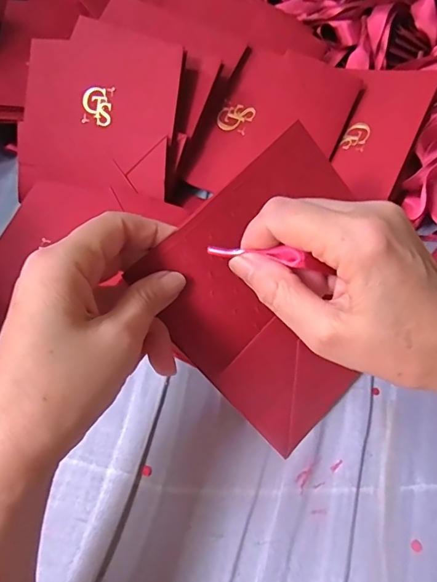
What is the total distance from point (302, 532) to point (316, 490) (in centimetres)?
2.3

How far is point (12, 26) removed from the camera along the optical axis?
43.3 centimetres

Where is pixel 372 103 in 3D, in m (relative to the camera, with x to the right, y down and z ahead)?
(0.130, -0.159, 0.371)

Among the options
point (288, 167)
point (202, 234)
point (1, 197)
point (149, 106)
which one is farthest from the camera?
point (1, 197)

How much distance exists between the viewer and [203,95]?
1.192ft

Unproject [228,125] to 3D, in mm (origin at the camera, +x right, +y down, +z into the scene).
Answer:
(8, -143, 379)

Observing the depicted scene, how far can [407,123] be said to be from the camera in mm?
351

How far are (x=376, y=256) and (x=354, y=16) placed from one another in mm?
361

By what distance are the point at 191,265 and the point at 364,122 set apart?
0.23 m

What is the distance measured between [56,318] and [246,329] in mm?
105

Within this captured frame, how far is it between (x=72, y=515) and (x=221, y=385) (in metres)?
0.11

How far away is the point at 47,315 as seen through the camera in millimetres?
166

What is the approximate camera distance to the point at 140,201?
0.35 m

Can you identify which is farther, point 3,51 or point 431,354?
point 3,51

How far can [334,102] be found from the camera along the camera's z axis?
0.37 m

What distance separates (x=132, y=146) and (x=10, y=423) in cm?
26.3

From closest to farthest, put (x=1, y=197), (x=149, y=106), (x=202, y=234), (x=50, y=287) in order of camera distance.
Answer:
(x=50, y=287)
(x=202, y=234)
(x=149, y=106)
(x=1, y=197)

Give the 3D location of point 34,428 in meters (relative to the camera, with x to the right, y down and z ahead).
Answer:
(-0.064, 0.048, 0.154)

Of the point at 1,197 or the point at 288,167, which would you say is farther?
the point at 1,197

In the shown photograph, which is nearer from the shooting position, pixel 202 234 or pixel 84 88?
pixel 202 234

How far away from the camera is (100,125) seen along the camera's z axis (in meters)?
0.37

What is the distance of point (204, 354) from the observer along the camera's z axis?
238mm

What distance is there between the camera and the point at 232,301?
23.4 centimetres
